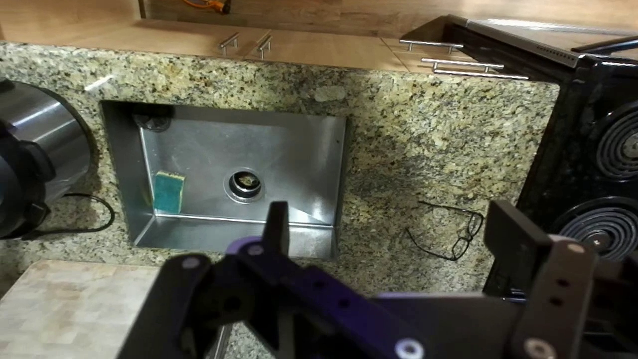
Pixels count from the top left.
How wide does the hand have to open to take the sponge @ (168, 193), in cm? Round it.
8 cm

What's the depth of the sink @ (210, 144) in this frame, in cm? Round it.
94 cm

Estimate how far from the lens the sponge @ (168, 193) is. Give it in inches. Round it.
40 in

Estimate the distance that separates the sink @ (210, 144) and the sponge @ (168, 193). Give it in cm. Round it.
19 cm

